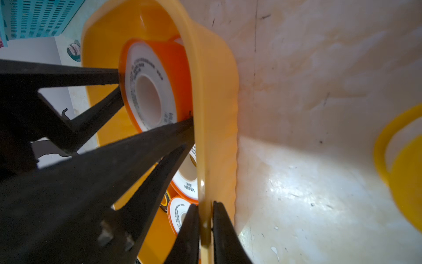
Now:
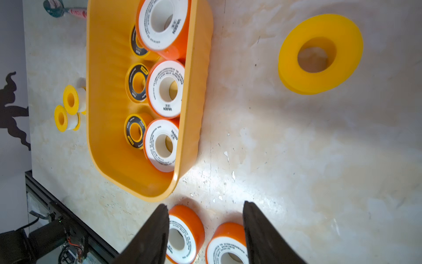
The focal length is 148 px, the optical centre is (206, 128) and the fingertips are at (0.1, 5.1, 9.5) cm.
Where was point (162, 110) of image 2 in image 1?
[184, 188]
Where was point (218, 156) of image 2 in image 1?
[262, 248]
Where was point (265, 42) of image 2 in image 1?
[343, 105]
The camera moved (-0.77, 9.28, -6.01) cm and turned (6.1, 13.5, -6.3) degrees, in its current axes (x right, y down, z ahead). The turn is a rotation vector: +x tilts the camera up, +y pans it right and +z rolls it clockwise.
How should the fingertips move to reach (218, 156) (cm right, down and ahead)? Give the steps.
Same point in image 1: (262, 248)
Lens distortion: small
Corrected for the turn = (262, 248) rotated by (-6.1, -13.5, 6.3) degrees = (214, 273)
Shift in y = 273 − 156 = 117 px
Pixels from centre = 273 − 128 = 145 px
Depth = (focal length × move down − pixels from centre × move ahead) ÷ shift = (148 × 9.28 − 145 × (-6.01)) ÷ 117 = (1373.44 − (-871.45)) ÷ 117 = 2244.89 ÷ 117 = 19.2 cm
Right of the camera ≈ 1.5 cm
Down from the camera ≈ 3.4 cm
From the fingertips = (right, down, depth) − fingertips = (1.5, 3.4, 19.2) − (0.1, 5.1, 9.5) = (1.4, -1.7, 9.7) cm
Between the fingers? no
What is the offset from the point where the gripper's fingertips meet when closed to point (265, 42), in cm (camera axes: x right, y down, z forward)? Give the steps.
Same point in image 1: (343, 105)
Lens distortion: small
Corrected for the turn = (343, 105) rotated by (-6.1, -13.5, 6.3) degrees = (289, 134)
Shift in y = 134 − 42 = 92 px
Pixels from centre = 134 − 128 = 6 px
Depth = (focal length × move down − pixels from centre × move ahead) ÷ shift = (148 × 9.28 − 6 × (-6.01)) ÷ 92 = (1373.44 − (-36.06)) ÷ 92 = 1409.5 ÷ 92 = 15.3 cm
Right of the camera ≈ 6.1 cm
Down from the camera ≈ -8.2 cm
From the fingertips = (right, down, depth) − fingertips = (6.1, -8.2, 15.3) − (0.1, 5.1, 9.5) = (6.0, -13.3, 5.8) cm
Between the fingers? no
